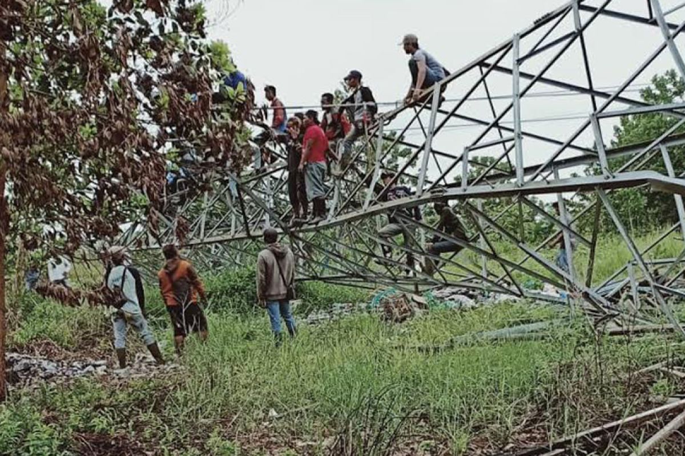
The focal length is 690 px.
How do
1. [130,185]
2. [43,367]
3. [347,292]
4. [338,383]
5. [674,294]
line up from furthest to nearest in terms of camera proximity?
[347,292] → [43,367] → [674,294] → [338,383] → [130,185]

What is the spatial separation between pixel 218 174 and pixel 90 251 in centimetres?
140

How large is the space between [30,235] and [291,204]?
572 centimetres

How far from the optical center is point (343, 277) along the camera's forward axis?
11.4 meters

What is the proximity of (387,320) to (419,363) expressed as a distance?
4.64m

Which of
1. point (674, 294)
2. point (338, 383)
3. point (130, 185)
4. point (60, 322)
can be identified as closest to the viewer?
point (130, 185)

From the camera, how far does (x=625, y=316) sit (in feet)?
21.7

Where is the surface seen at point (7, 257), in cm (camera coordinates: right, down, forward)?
(-380, 33, 786)

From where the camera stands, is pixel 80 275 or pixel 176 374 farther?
pixel 80 275

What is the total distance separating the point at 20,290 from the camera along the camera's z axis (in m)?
6.41

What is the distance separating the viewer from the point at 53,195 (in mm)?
4371

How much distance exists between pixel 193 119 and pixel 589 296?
4.90 metres

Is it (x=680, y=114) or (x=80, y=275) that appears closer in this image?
(x=680, y=114)

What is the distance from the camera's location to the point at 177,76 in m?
4.06

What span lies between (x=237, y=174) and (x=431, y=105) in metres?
3.33

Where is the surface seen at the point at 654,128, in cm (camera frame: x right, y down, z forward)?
(913, -292, 2034)

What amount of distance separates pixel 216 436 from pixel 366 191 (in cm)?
609

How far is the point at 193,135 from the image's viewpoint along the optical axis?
4.36 m

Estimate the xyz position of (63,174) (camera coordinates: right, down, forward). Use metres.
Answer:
(-1.97, -0.38, 4.90)

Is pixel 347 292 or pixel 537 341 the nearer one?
pixel 537 341

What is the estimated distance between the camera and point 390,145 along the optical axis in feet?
30.4

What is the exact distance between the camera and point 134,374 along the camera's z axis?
807 cm

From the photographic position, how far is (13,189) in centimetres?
443
